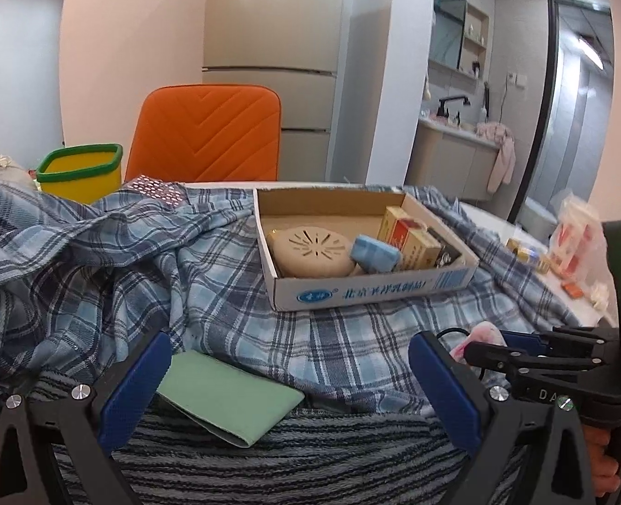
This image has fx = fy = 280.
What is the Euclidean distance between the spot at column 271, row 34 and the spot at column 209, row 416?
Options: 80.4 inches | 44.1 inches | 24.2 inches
44.1 inches

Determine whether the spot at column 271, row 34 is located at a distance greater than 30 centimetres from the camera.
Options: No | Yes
Yes

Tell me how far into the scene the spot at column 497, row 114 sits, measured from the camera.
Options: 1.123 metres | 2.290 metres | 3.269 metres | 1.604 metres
1.604 metres

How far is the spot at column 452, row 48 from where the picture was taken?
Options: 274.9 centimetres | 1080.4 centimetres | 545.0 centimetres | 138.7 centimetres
138.7 centimetres

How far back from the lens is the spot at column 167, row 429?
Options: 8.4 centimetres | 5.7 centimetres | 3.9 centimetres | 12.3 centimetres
12.3 centimetres

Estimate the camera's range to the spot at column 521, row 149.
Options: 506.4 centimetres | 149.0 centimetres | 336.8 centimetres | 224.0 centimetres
149.0 centimetres

